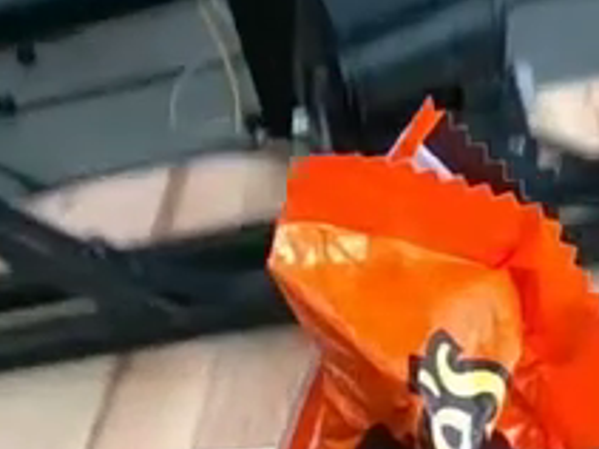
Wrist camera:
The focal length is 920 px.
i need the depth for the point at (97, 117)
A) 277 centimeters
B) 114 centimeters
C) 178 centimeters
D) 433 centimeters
A)

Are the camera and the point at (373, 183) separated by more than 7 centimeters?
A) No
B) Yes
B)

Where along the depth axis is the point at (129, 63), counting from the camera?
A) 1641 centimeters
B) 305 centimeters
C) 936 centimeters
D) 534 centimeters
B)

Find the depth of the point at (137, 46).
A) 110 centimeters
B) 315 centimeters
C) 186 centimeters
B)

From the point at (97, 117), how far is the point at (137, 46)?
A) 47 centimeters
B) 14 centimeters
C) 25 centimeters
A)

